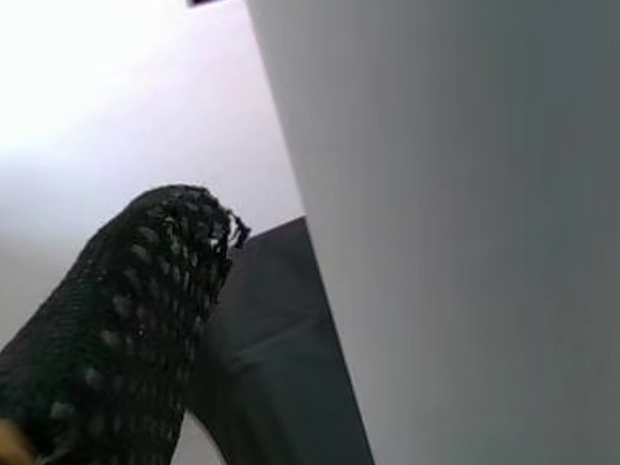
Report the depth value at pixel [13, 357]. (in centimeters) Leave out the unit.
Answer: 6.7
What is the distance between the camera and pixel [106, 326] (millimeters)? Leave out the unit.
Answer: 67
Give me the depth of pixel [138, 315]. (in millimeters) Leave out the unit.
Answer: 71
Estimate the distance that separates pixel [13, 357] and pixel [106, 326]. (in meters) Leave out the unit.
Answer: 0.010
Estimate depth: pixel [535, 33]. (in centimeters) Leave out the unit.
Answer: 3.7
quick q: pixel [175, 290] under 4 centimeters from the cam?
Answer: No.
